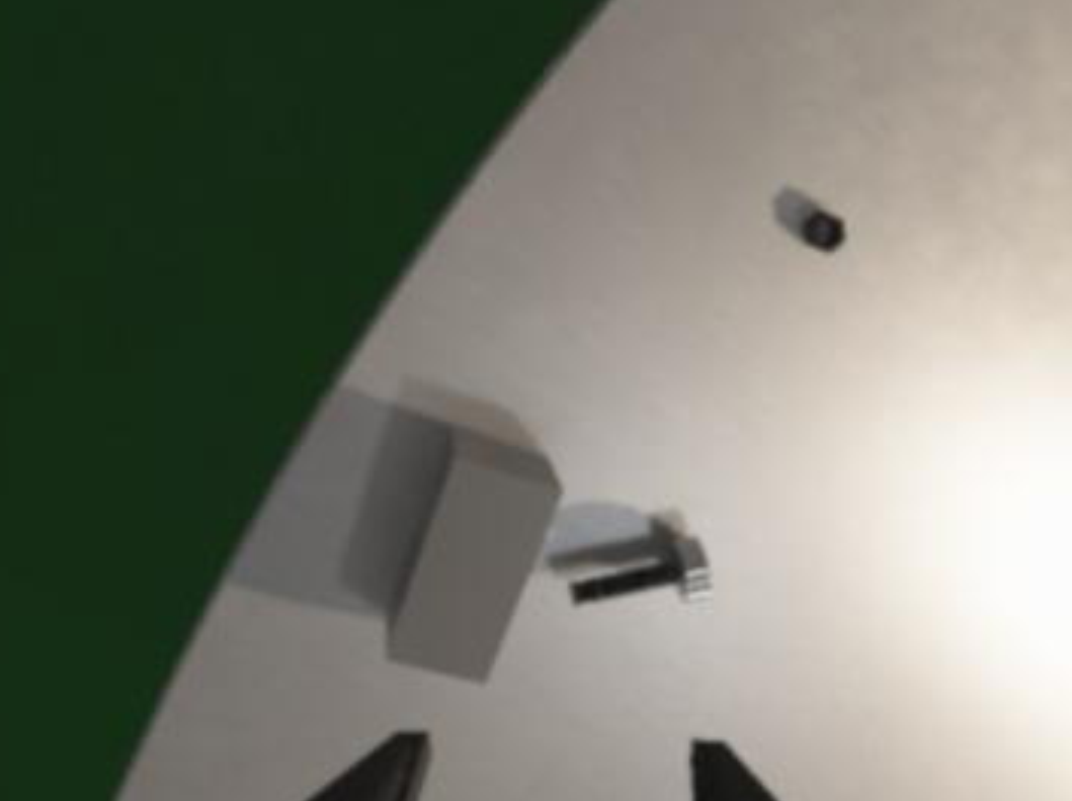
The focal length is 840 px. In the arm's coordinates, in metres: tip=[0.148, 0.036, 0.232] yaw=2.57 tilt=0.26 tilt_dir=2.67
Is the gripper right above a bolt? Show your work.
Bolt: at (675, 568)
Spot straight below the gripper: (456, 341)
Offset right in the picture ~ 0.089 m
Offset up in the picture ~ -0.105 m
Picture right, in the arm's axes = (cos(yaw), sin(yaw)) = (cos(2.57), sin(2.57)) = (-0.841, 0.541)
Picture up, in the arm's axes = (-sin(yaw), cos(yaw)) = (-0.541, -0.841)
Move = offset right * picture right + offset up * picture up = 0.089 * (-0.841, 0.541) + (-0.105) * (-0.541, -0.841) = (-0.018, 0.136) m
Goal = tip + move = (0.148, 0.036) + (-0.018, 0.136) = (0.130, 0.172) m
Length of the move = sqrt((-0.018)**2 + 0.136**2) = 0.137 m
Lined up (within 0.02 m)? 0.137 >= 0.02, so no
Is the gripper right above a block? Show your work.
Block: at (469, 556)
Spot straight below the gripper: (456, 341)
Offset right in the picture ~ -0.002 m
Offset up in the picture ~ -0.078 m
Picture right, in the arm's axes = (cos(yaw), sin(yaw)) = (cos(2.57), sin(2.57)) = (-0.841, 0.541)
Picture up, in the arm's axes = (-sin(yaw), cos(yaw)) = (-0.541, -0.841)
Move = offset right * picture right + offset up * picture up = -0.002 * (-0.841, 0.541) + (-0.078) * (-0.541, -0.841) = (0.044, 0.065) m
Goal = tip + move = (0.148, 0.036) + (0.044, 0.065) = (0.192, 0.101) m
Length of the move = sqrt(0.044**2 + 0.065**2) = 0.078 m
Lined up (within 0.02 m)? 0.078 >= 0.02, so no
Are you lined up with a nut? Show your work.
Nut: at (833, 232)
Spot straight below the gripper: (456, 341)
Offset right in the picture ~ 0.161 m
Offset up in the picture ~ 0.042 m
Picture right, in the arm's axes = (cos(yaw), sin(yaw)) = (cos(2.57), sin(2.57)) = (-0.841, 0.541)
Picture up, in the arm's axes = (-sin(yaw), cos(yaw)) = (-0.541, -0.841)
Move = offset right * picture right + offset up * picture up = 0.161 * (-0.841, 0.541) + 0.042 * (-0.541, -0.841) = (-0.158, 0.052) m
Goal = tip + move = (0.148, 0.036) + (-0.158, 0.052) = (-0.010, 0.088) m
Length of the move = sqrt((-0.158)**2 + 0.052**2) = 0.166 m
Lined up (within 0.02 m)? 0.166 >= 0.02, so no
